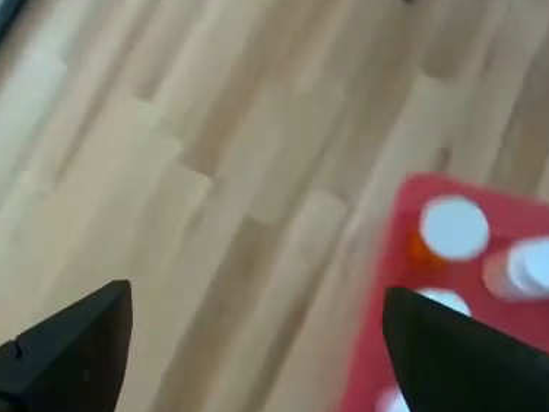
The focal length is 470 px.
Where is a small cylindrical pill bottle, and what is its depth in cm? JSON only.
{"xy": [532, 272], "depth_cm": 32.7}
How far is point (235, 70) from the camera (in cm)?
46.3
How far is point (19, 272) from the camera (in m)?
0.445
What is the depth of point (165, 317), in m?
0.421
